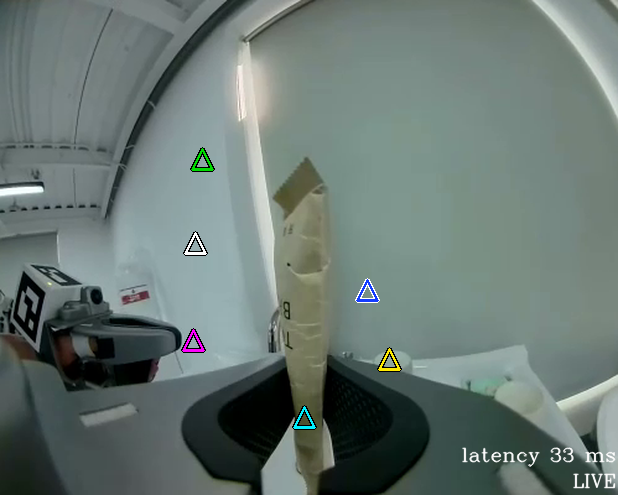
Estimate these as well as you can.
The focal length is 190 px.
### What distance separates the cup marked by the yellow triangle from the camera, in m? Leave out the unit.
0.330

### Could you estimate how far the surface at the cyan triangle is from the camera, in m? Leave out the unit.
0.078

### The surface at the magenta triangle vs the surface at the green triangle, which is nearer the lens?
surface at the green triangle

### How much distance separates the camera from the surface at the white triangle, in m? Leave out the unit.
0.744

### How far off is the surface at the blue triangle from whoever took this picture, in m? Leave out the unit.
0.561

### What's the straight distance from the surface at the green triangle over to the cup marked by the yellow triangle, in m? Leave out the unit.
0.947

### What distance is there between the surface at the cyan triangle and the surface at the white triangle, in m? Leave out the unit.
0.836

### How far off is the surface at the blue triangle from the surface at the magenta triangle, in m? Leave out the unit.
0.919

